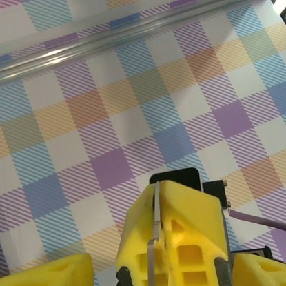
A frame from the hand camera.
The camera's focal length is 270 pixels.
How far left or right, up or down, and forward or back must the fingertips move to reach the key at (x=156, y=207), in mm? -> 2mm left, 10mm up, 23mm forward
